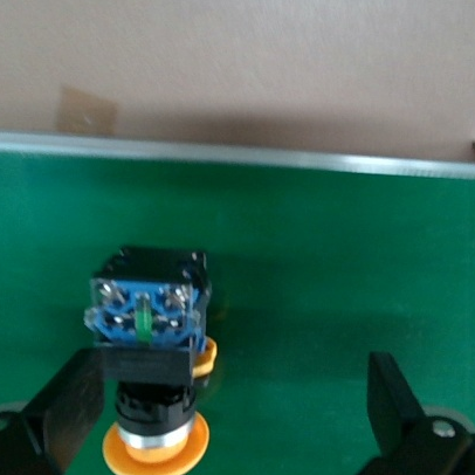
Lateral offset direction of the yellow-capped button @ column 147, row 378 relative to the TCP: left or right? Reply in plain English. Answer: In the photo, the yellow-capped button @ column 147, row 378 is found to the left of the gripper.
